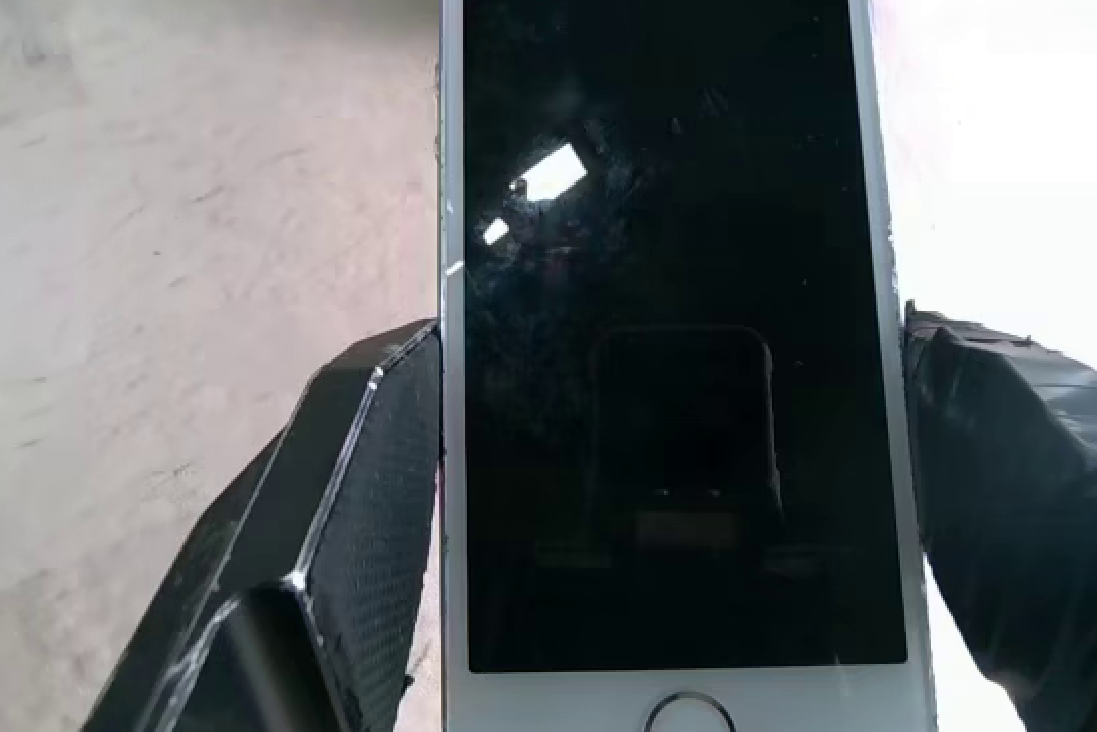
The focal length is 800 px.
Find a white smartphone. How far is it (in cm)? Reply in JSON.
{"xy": [682, 550], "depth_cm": 8.7}
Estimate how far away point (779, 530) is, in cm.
8.7
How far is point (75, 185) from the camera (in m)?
0.172
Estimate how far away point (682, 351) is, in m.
0.093
